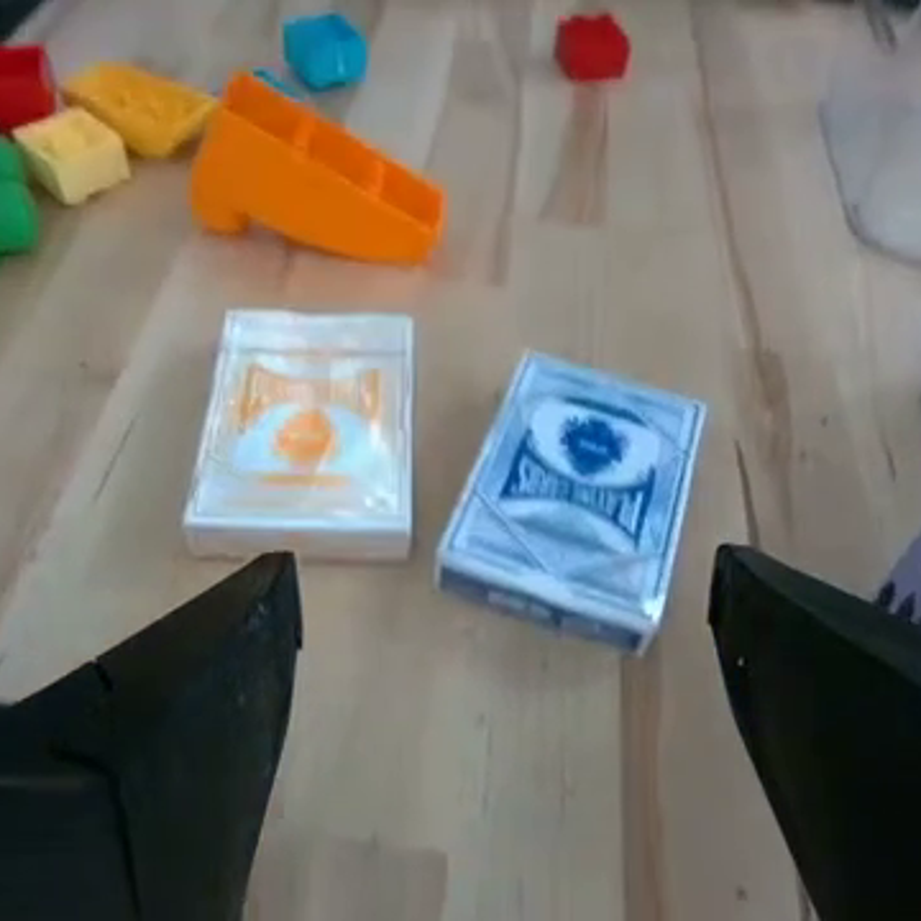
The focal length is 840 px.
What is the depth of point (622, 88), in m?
0.46
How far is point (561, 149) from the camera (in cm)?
41.2
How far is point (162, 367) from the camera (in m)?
0.30
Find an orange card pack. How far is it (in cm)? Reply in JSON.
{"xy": [300, 428], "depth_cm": 26.7}
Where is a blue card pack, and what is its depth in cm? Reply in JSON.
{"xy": [576, 487], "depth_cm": 25.9}
